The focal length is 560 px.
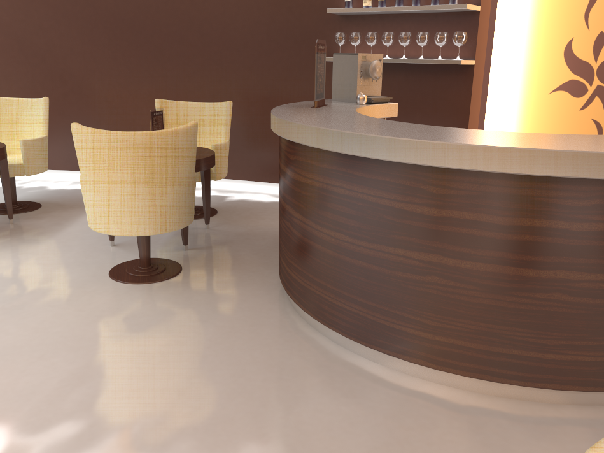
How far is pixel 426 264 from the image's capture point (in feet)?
7.87

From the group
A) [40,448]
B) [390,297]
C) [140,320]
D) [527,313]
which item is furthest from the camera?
[140,320]

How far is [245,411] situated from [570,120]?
407 cm

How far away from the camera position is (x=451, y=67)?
488 centimetres

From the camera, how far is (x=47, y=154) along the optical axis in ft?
17.3

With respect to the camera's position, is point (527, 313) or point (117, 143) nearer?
point (527, 313)

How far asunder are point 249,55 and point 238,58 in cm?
13

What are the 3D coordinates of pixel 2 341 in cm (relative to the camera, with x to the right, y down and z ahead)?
(-152, 58, 288)

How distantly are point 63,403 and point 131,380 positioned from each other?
291 millimetres

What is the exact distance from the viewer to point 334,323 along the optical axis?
9.27ft

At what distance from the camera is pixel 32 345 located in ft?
9.31

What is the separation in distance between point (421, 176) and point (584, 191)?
2.02 feet

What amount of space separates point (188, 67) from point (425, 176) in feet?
14.3

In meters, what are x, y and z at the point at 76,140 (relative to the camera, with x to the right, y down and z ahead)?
(-1.31, -0.50, 3.29)

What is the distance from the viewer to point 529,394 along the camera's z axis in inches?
95.0

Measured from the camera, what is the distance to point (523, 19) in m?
5.15

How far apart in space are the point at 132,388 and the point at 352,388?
97cm

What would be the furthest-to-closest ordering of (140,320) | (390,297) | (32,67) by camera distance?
(32,67) > (140,320) > (390,297)

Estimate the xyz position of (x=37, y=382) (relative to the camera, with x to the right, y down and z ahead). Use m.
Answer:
(-1.17, 0.69, 2.52)

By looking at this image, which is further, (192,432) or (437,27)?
(437,27)

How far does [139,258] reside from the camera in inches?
161

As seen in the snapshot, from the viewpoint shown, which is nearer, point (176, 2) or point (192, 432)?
point (192, 432)

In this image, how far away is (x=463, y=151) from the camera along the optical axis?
2155 millimetres
